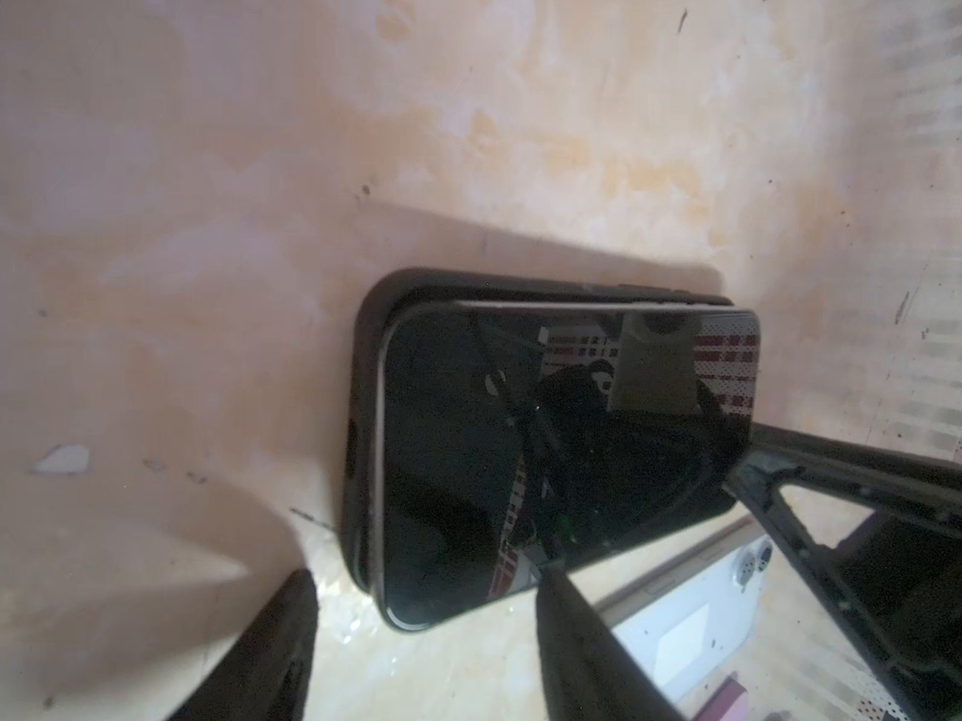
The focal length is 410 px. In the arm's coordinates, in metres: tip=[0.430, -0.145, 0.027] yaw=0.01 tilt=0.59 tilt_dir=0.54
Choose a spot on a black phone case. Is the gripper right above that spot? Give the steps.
Black phone case: at (361, 435)
Where the gripper would land: (418, 592)
Offset right in the image ~ -0.011 m
Offset up in the image ~ 0.036 m
Image right, in the arm's axes = (cos(yaw), sin(yaw)) = (cos(0.01), sin(0.01)) = (1.000, 0.010)
Image up, in the arm's axes = (-sin(yaw), cos(yaw)) = (-0.010, 1.000)
Move = offset right * image right + offset up * image up = -0.011 * (1.000, 0.010) + 0.036 * (-0.010, 1.000) = (-0.011, 0.036) m
New position = tip + move = (0.430, -0.145) + (-0.011, 0.036) = (0.419, -0.109) m
Distance to move = sqrt((-0.011)**2 + 0.036**2) = 0.038 m
Lined up (within 0.02 m)? 0.038 >= 0.02, so no
